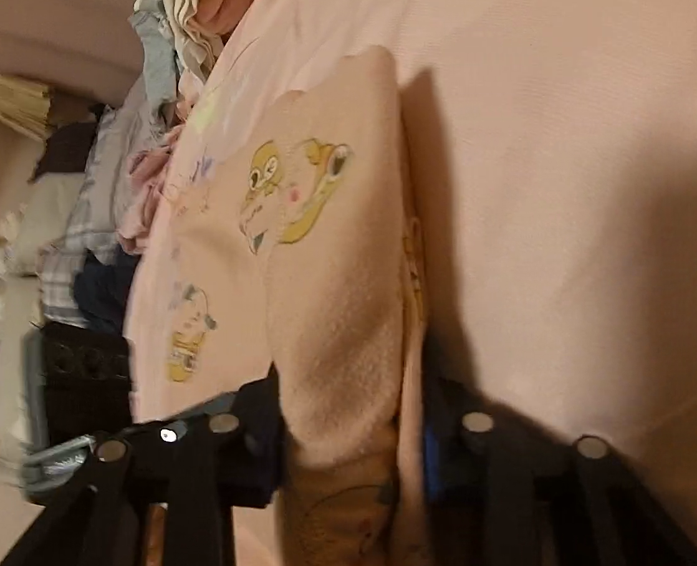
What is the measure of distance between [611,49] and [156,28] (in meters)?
0.734

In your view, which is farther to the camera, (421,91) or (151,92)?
(151,92)

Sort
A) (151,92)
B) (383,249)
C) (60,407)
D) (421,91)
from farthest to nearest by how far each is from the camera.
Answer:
1. (151,92)
2. (60,407)
3. (421,91)
4. (383,249)

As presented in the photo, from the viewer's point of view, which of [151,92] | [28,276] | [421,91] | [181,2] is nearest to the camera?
[421,91]

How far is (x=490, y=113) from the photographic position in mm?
95

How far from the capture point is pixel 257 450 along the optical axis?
0.248 feet

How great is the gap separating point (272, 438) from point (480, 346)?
5.3 centimetres

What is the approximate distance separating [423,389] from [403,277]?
28 mm

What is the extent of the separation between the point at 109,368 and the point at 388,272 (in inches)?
8.40

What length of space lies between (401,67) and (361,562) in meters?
0.162

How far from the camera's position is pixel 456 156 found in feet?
0.341

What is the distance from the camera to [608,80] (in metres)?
0.066

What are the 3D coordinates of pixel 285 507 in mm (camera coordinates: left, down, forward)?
(14, 51, 76)

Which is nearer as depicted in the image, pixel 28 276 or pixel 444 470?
pixel 444 470

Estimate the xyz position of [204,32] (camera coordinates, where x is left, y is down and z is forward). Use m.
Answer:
(0.188, -0.317, 0.390)

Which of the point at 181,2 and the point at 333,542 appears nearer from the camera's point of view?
the point at 333,542

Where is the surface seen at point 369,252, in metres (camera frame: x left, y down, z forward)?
(-0.005, -0.007, 0.090)

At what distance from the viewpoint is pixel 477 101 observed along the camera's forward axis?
0.099 meters

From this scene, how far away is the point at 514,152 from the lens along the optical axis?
0.088 metres

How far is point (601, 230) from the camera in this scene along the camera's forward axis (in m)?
0.067

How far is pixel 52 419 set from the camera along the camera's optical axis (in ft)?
0.524

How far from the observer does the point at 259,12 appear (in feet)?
1.068
